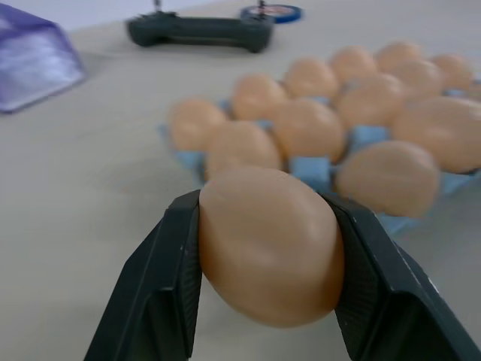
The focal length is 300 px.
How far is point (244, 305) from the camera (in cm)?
7.4
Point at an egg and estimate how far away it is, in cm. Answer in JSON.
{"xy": [271, 250], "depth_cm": 7.0}
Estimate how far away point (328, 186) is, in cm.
15.2
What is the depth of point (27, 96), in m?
0.325
